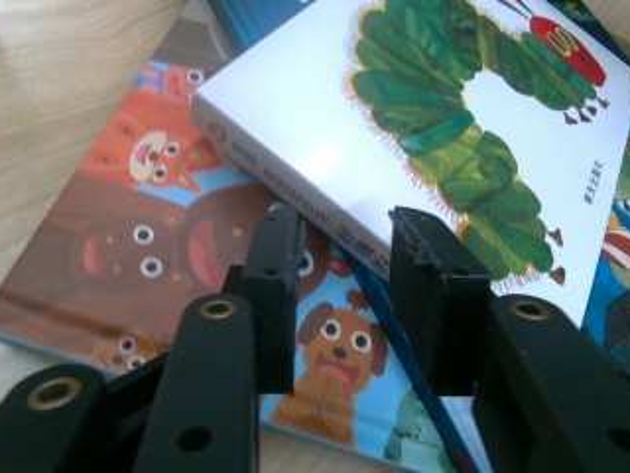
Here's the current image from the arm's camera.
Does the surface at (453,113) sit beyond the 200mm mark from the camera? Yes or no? no
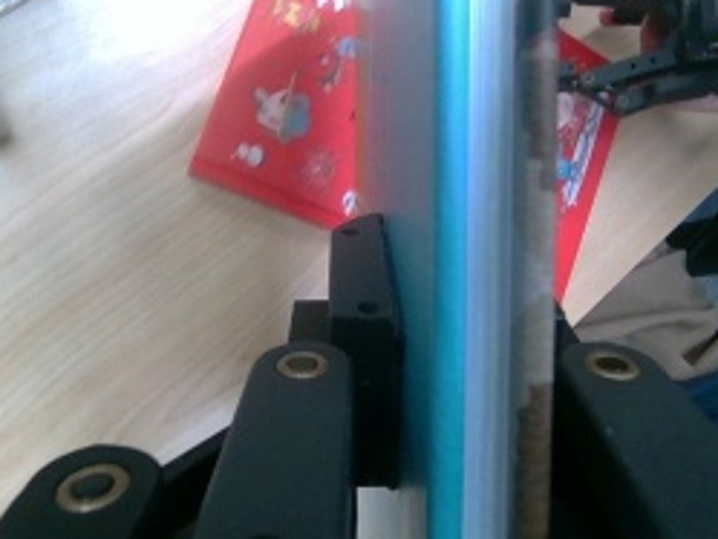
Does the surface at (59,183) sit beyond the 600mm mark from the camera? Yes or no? no
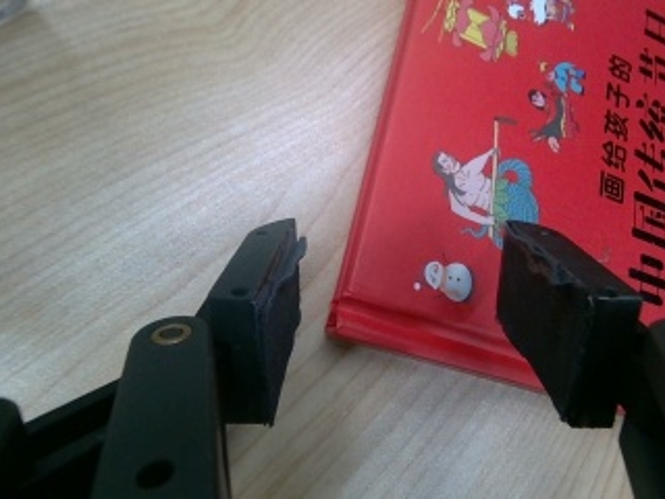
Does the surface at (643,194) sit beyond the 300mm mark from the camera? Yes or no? no
